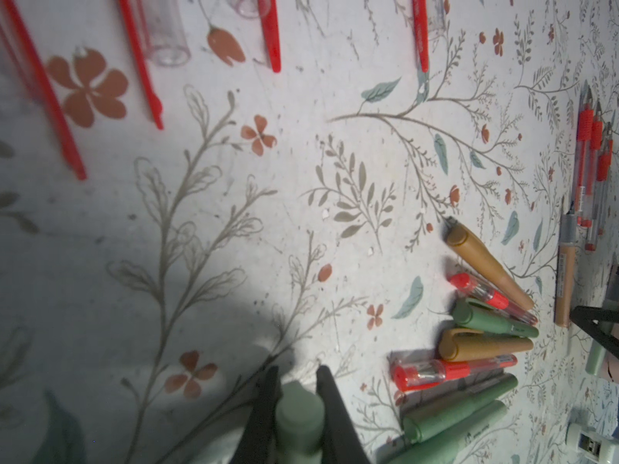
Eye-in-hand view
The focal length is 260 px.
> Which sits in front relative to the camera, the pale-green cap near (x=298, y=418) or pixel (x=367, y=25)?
The pale-green cap near (x=298, y=418).
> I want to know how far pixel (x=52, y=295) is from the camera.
5.9 cm.
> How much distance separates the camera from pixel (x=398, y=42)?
12.5 cm.
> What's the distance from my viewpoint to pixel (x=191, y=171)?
7.6 cm.
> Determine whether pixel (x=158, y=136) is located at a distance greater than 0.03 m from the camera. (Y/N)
Y.
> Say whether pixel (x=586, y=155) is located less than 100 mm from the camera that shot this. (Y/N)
N.
